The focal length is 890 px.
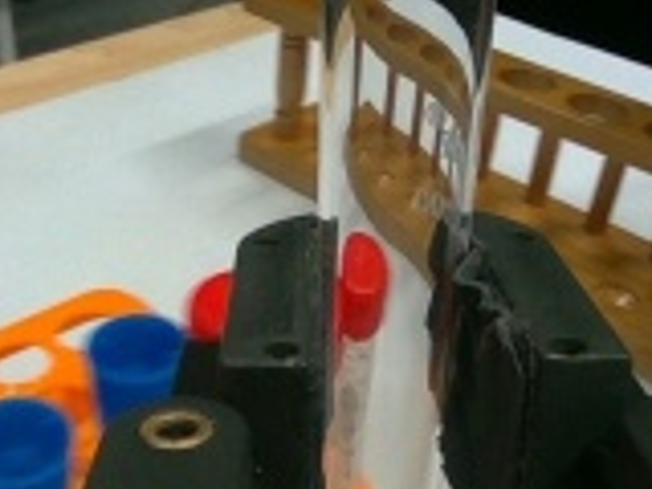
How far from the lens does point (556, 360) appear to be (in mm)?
65

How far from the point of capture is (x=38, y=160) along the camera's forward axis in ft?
1.409

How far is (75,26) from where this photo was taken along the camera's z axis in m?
2.247

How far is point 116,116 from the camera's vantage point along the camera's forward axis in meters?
0.474

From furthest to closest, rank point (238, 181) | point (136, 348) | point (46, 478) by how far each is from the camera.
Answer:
point (238, 181) > point (136, 348) > point (46, 478)

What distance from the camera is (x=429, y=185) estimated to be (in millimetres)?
73

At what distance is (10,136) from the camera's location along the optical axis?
1.460 feet

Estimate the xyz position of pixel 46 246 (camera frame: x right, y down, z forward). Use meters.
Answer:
(-0.118, 0.001, 0.370)

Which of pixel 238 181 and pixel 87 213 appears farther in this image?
pixel 238 181

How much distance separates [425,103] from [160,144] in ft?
1.299

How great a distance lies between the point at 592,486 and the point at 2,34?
1933mm

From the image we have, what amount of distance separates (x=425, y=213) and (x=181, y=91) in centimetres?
44.9

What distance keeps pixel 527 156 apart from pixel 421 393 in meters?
0.395

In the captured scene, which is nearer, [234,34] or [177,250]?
[177,250]

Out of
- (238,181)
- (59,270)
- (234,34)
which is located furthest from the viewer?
(234,34)

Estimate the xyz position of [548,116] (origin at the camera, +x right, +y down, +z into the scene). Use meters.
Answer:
(0.079, -0.046, 0.319)

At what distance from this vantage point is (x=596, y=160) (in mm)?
468

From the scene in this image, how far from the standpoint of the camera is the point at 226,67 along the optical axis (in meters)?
0.540

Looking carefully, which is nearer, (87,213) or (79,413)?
(79,413)

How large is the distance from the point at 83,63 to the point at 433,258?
53.9 centimetres

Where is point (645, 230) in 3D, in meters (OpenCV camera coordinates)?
(0.148, -0.006, 0.414)

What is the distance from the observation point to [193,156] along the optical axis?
444 millimetres

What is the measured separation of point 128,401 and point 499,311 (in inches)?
3.00
